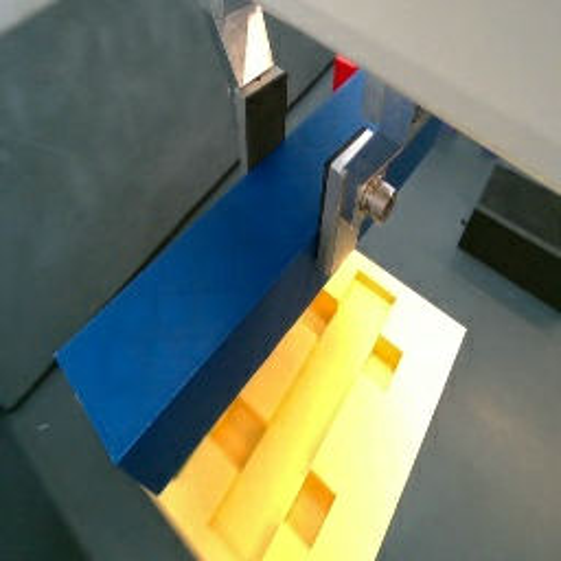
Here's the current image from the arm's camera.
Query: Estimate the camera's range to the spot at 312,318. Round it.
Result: ~33 cm
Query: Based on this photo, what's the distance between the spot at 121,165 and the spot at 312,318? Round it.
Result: ~24 cm
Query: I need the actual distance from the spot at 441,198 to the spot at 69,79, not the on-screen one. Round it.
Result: ~43 cm
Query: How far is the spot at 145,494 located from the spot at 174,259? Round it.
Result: ~24 cm
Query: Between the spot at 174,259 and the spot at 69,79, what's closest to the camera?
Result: The spot at 174,259
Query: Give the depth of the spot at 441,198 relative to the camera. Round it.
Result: ~43 cm
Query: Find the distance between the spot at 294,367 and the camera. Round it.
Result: ~28 cm
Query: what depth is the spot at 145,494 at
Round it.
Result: ~29 cm
